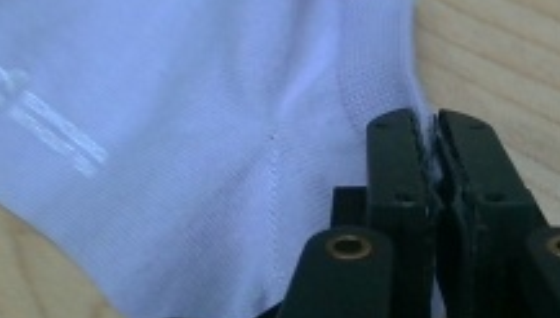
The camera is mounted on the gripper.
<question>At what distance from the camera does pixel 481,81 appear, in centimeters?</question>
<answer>12.2</answer>
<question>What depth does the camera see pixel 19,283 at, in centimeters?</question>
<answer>13.2</answer>
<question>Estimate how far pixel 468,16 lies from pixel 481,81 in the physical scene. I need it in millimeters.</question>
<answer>18</answer>
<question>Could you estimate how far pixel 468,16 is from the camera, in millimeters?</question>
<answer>129</answer>
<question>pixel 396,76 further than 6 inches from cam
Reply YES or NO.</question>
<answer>NO</answer>
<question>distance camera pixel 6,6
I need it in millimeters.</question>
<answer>147</answer>
